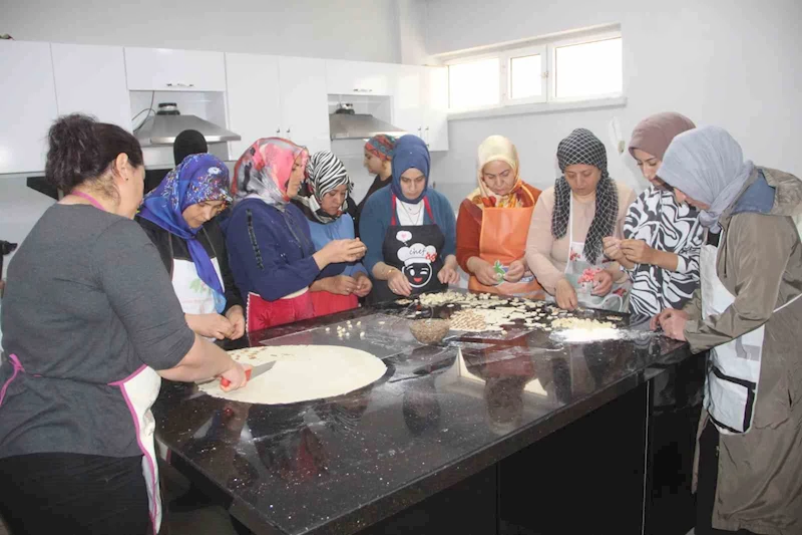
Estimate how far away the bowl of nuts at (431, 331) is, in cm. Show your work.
Edges: (410, 329), (449, 327)
Actual size ≈ 11.9 cm
Size in pixels = √((449 − 410)² + (329 − 327)²) = 39 px
Focal length ≈ 620 px
Distance from the camera = focal length × actual size ÷ size in pixels = 620 × 11.9 ÷ 39 = 189.2 cm
